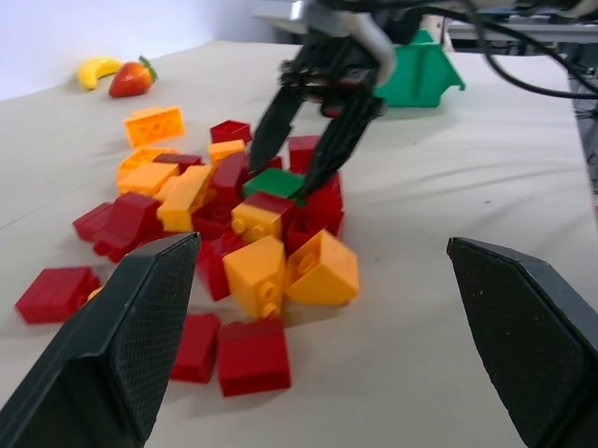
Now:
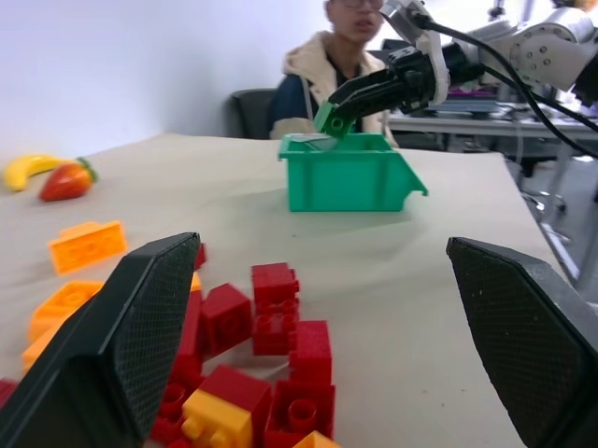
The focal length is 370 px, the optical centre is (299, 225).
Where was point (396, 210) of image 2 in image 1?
[433, 106]
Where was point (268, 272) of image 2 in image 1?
[302, 141]
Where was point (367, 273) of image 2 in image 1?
[392, 152]
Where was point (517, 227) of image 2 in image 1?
[552, 121]
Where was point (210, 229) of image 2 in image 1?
[256, 118]
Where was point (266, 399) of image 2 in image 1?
[291, 213]
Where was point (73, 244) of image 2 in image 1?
[142, 122]
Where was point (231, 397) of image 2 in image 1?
[264, 208]
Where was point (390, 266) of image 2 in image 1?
[414, 148]
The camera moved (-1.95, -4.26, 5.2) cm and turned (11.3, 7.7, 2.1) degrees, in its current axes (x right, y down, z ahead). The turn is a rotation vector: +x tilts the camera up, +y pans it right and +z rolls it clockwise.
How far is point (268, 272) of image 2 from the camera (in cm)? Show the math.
Same point in image 1: (302, 141)
Lens distortion: small
With the camera's turn undone = (302, 141) rotated by (-11.3, -7.7, -2.1) degrees = (251, 216)
Disparity in y = 216 - 272 = -56 px
Pixels from centre = 216 - 225 = -9 px
Depth = (focal length * move down - pixels from centre * move ahead) / disparity = (370 * (-4.26) - (-9) * 5.2) / (-56) = (-1576.2 - (-46.8)) / (-56) = -1529.4 / (-56) = 27.3 cm
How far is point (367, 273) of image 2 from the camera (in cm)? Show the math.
Same point in image 1: (392, 152)
Lens distortion: small
With the camera's turn undone = (392, 152) rotated by (-11.3, -7.7, -2.1) degrees = (338, 225)
Disparity in y = 225 - 273 = -48 px
Pixels from centre = 225 - 225 = 0 px
Depth = (focal length * move down - pixels from centre * move ahead) / disparity = (370 * (-4.26) - 0 * 5.2) / (-48) = (-1576.2 - 0) / (-48) = -1576.2 / (-48) = 32.8 cm
